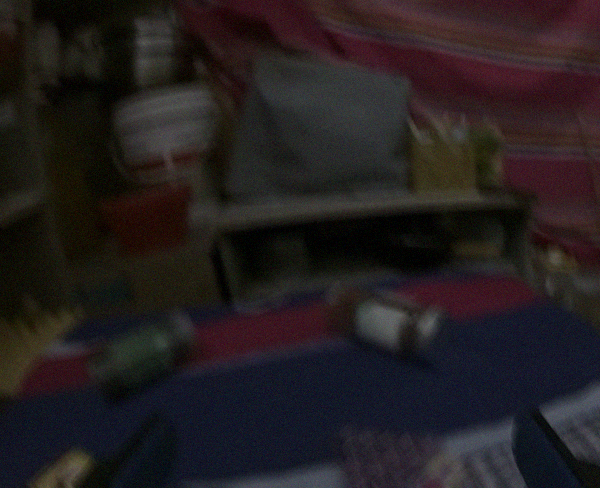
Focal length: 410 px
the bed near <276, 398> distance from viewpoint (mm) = 372
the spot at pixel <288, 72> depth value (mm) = 955
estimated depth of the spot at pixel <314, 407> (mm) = 349
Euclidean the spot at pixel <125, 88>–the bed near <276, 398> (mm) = 951
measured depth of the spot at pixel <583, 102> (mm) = 1198
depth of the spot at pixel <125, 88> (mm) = 985
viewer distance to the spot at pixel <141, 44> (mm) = 942
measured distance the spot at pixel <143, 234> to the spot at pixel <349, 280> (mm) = 499
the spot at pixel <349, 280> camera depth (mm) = 1000
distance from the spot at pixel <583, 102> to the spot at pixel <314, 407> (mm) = 1497
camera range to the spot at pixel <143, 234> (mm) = 861
